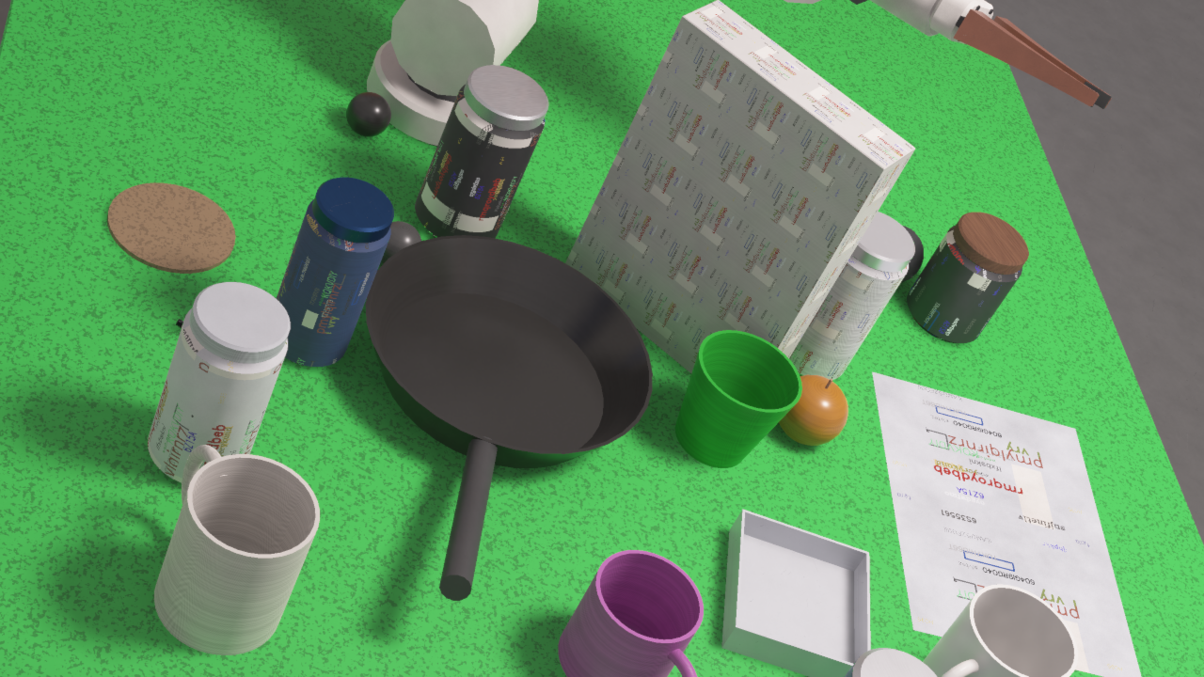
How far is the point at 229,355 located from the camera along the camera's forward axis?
1254 millimetres

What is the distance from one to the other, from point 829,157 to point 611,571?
1.203 ft

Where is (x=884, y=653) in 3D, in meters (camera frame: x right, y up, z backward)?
(0.195, -0.218, -1.313)

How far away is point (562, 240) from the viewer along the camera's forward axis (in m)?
1.695

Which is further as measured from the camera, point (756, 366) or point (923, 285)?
point (923, 285)

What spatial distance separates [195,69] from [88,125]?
138mm

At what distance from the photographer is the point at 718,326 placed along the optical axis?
5.216ft

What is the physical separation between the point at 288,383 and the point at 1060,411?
75.0 cm

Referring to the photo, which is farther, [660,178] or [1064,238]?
[1064,238]

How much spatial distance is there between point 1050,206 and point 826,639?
0.763m

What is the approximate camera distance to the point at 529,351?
1567 mm

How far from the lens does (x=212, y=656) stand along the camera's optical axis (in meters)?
1.246

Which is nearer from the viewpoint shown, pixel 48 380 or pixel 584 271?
pixel 48 380

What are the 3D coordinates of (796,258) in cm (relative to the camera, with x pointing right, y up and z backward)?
(15.5, 6.4, -151.7)

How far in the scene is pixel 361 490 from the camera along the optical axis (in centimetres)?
139.7

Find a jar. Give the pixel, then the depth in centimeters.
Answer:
(967, 277), 174.2 centimeters

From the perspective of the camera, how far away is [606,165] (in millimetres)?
1802

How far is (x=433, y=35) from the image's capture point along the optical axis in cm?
166.3
